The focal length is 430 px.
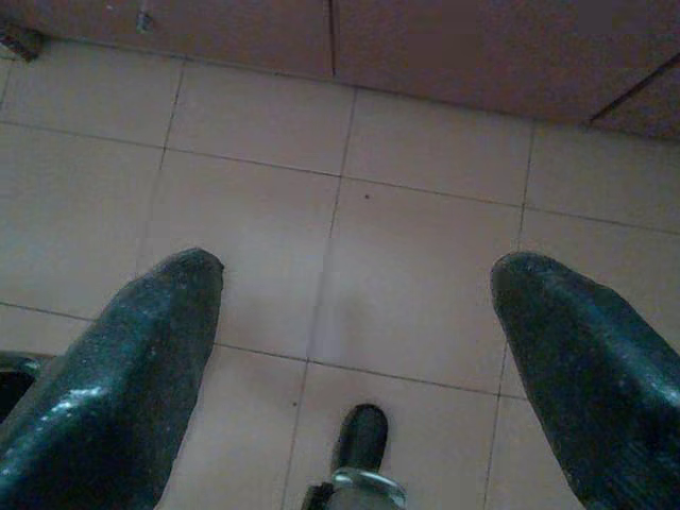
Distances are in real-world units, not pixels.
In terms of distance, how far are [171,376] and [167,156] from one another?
713 millimetres

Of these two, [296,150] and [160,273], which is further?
[296,150]

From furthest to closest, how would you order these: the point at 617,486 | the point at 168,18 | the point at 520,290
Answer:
the point at 168,18, the point at 520,290, the point at 617,486

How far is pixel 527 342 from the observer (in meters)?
0.09

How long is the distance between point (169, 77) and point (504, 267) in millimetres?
767

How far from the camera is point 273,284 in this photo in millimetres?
688

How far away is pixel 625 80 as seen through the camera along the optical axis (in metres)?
0.55

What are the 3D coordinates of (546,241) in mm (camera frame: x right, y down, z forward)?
(344, -14, 714)

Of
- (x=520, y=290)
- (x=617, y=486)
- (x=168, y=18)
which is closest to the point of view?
(x=617, y=486)

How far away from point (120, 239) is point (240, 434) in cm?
36.7

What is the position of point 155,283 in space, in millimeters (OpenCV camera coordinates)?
(-32, 6, 73)

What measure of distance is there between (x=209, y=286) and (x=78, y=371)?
0.111 feet

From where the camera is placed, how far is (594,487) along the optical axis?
6.7 centimetres

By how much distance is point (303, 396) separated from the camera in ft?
2.21

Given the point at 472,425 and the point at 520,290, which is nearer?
the point at 520,290

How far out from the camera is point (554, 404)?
0.250 ft

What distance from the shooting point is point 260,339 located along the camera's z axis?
0.68m

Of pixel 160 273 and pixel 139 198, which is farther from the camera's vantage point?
pixel 139 198

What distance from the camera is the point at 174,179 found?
70.6 centimetres

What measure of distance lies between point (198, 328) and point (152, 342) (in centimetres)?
1.8

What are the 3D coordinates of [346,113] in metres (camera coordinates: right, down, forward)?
(0.010, -0.226, 0.709)

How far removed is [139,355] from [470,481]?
71.9 cm

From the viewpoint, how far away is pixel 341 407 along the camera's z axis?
26.44 inches
